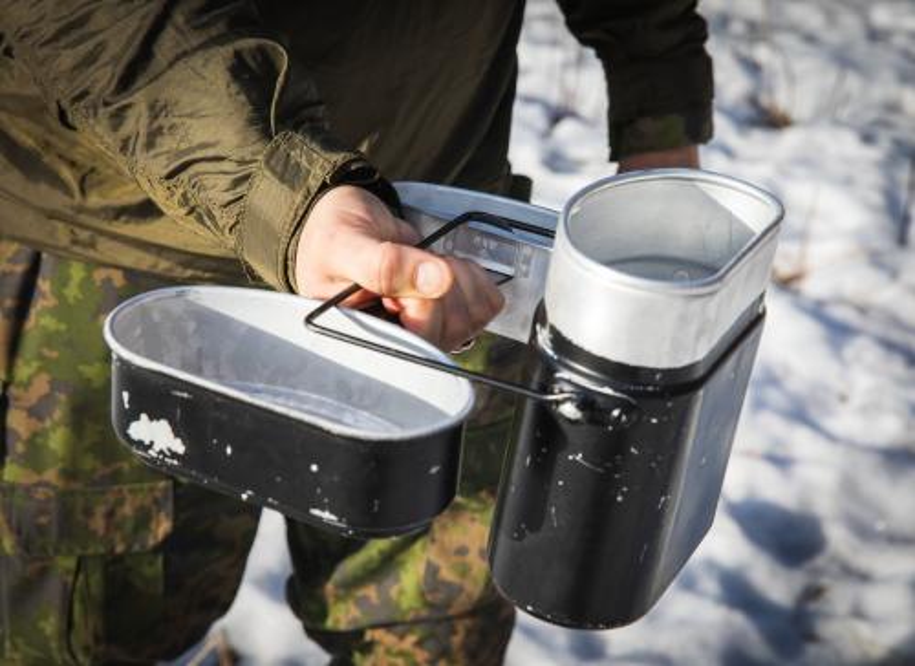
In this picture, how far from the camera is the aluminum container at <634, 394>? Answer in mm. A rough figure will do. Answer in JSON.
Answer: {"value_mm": 750}
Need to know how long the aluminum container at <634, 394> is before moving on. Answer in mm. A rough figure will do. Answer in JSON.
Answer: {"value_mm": 209}
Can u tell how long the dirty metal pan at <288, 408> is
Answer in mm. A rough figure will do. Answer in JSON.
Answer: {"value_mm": 166}
